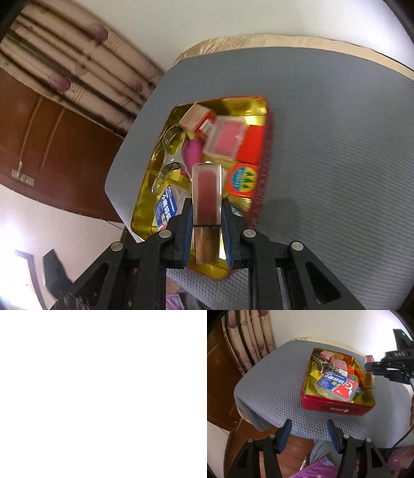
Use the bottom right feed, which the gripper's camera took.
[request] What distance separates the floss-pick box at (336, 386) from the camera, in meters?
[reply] ~0.154 m
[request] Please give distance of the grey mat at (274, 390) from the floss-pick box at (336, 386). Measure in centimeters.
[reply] ~16.7 cm
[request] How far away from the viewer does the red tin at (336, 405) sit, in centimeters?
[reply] ~14.1 cm
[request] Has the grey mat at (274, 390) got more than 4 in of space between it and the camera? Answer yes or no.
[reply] yes
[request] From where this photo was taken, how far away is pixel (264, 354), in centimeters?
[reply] ~56.3 cm
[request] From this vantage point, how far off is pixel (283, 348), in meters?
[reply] ~0.382 m
